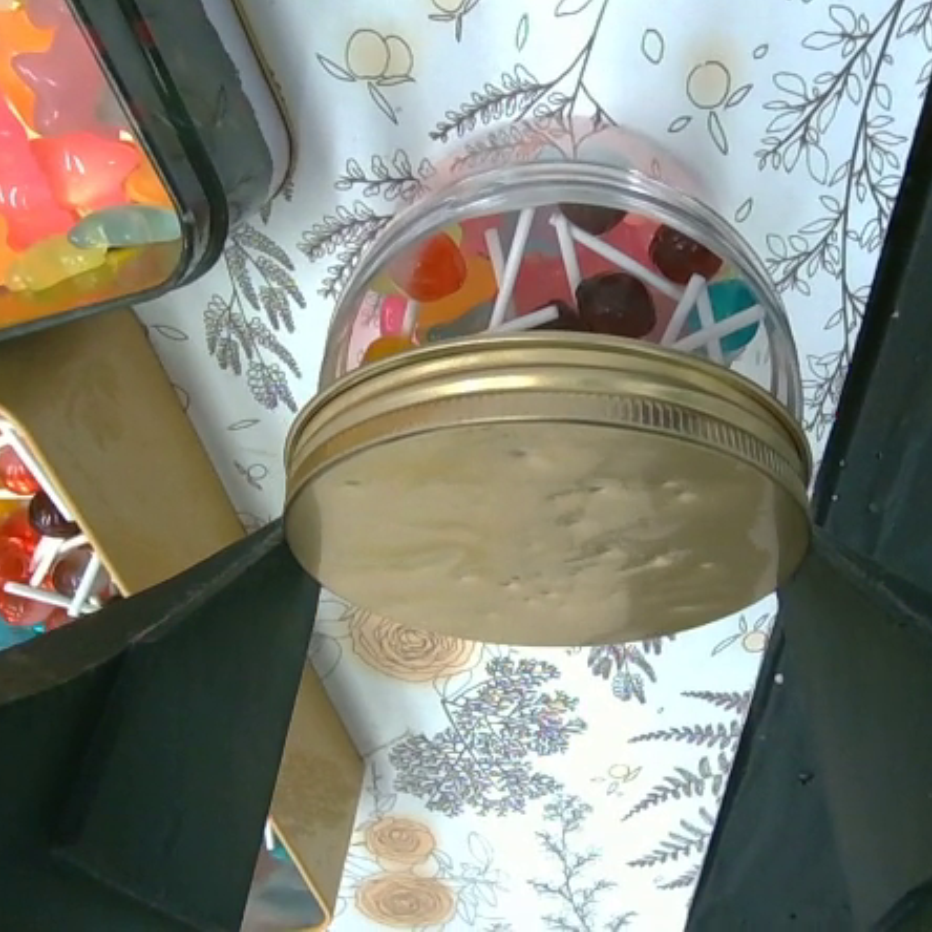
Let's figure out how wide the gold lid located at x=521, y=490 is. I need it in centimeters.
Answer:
about 7.4cm
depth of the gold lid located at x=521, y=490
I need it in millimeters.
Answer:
about 113mm
